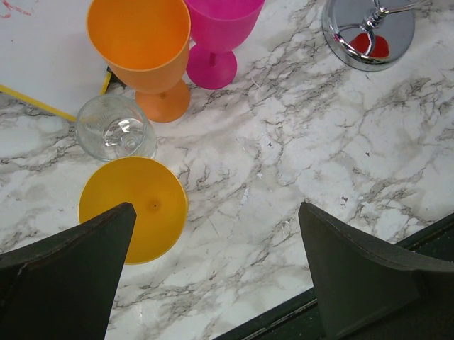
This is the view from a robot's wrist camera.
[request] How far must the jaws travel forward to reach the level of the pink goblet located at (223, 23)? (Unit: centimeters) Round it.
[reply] 17 centimeters
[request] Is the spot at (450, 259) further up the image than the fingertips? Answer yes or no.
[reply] no
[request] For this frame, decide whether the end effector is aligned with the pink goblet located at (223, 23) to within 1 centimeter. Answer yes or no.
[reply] no
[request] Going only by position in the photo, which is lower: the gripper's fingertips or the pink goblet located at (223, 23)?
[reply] the gripper's fingertips
